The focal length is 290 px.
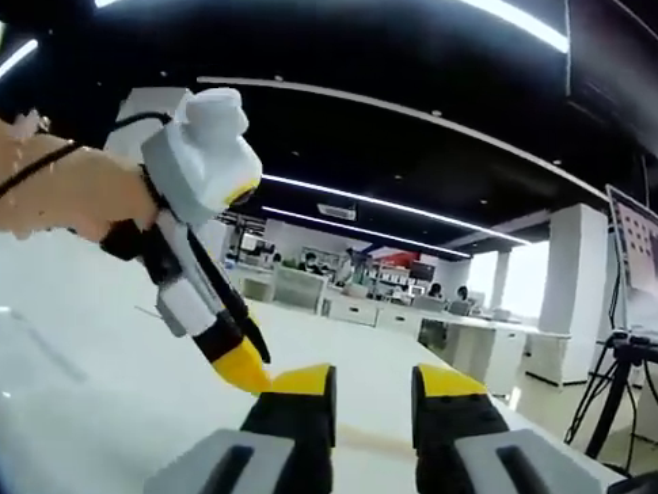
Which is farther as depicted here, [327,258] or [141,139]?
[327,258]

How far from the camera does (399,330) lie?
2.358 m

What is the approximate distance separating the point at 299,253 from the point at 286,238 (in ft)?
1.075

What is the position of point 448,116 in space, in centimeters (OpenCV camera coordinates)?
(112.2, -128.8, 239.8)

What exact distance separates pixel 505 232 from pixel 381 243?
225.5cm

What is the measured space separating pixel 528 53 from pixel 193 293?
7.753 feet

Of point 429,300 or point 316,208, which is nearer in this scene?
point 429,300

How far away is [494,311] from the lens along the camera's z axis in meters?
4.355

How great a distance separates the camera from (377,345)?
2.466 feet

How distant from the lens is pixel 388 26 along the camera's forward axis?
1605 millimetres

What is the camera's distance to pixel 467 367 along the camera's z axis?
8.660ft

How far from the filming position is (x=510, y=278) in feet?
14.772

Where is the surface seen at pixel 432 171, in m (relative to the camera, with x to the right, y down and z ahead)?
(1.357, -1.016, 3.552)

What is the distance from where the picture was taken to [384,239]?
466.4 cm

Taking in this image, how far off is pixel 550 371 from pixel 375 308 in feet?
8.791

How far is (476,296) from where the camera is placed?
4494 mm

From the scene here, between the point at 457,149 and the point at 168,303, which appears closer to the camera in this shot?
the point at 168,303
